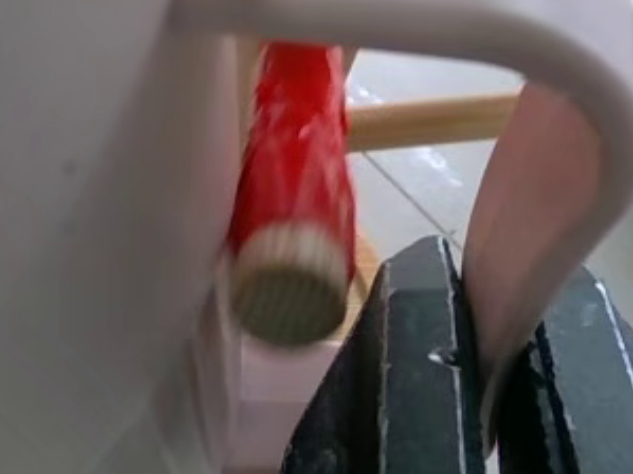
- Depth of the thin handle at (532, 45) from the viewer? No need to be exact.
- 5 centimetres.
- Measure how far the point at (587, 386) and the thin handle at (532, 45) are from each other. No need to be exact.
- 3 centimetres.
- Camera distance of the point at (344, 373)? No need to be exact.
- 7 centimetres.
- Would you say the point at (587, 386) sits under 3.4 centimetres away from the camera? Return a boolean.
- False
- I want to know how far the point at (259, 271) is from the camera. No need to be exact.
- 7 centimetres.
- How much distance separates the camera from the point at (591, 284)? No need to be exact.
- 8 centimetres.
